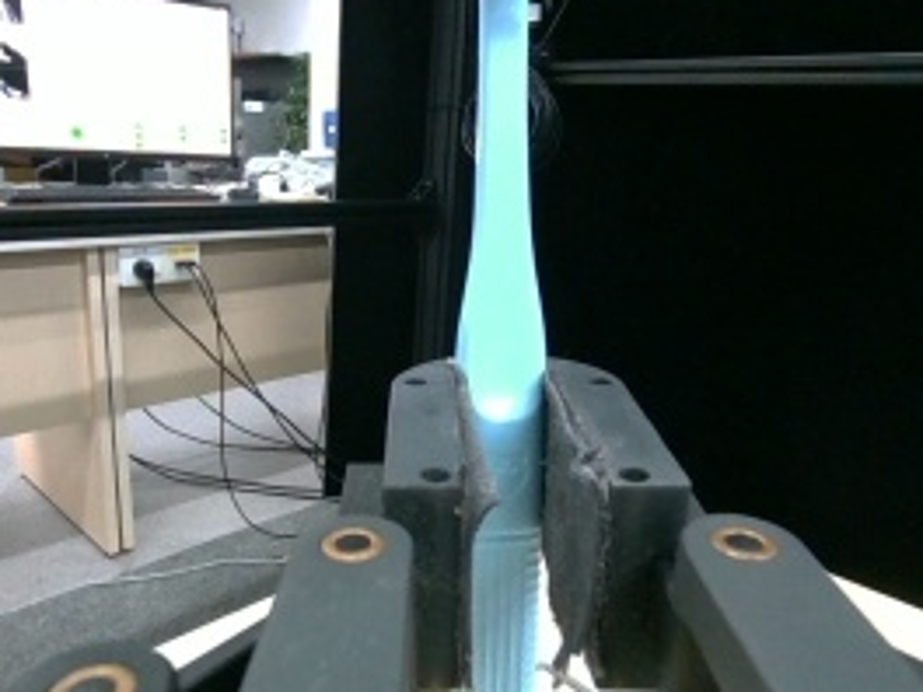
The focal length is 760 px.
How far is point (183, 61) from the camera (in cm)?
171.3
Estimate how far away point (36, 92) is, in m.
1.542
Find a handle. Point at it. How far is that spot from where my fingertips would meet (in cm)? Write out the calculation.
Where the fingertips would meet: pixel (505, 421), depth: about 11.4 cm
Handle: pixel (505, 386), depth: about 9.8 cm
Forward = object depth - fingertip depth = 9.8 - 11.4 = -1.6 cm
Right of the fingertips: about -0.1 cm
Down from the fingertips: about -0.6 cm
Distance = sqrt(forward^2 + right^2 + down^2) = sqrt((-1.6)^2 + (-0.1)^2 + (-0.6)^2) = 1.7 cm
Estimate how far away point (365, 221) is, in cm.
122.2
